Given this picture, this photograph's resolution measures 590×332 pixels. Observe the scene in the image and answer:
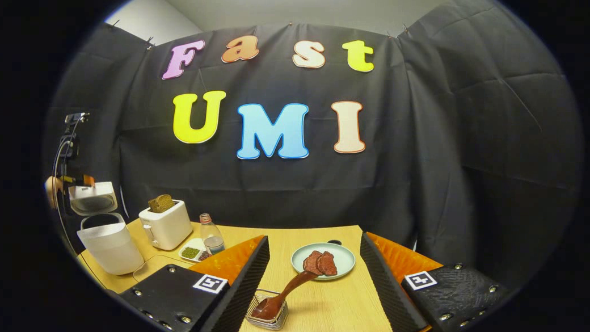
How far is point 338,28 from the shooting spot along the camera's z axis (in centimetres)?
87.1

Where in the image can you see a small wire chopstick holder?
[269, 316]

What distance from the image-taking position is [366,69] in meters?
0.88

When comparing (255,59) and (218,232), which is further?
(255,59)

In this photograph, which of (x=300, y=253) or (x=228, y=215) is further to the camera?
(x=228, y=215)

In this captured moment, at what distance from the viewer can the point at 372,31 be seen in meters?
0.86

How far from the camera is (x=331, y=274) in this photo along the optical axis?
413 mm

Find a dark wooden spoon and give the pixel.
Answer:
(283, 293)

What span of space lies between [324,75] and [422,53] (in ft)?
1.96

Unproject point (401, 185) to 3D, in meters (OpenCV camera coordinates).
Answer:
(0.519, 0.113, 0.784)

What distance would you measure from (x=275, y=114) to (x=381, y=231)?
0.89m

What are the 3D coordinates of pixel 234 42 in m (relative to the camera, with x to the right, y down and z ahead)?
(-0.413, -0.876, 0.851)

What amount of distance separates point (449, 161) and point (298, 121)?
2.455 ft

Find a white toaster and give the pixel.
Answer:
[164, 224]

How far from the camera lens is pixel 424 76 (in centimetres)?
65.3

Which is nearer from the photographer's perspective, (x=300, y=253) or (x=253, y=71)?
(x=300, y=253)

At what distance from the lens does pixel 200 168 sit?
0.90 m

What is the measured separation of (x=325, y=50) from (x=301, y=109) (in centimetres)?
48.0

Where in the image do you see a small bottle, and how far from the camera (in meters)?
(210, 234), 0.433 meters

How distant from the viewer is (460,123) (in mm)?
480

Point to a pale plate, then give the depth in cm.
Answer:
(341, 255), 51.4 cm

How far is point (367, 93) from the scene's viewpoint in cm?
89.0
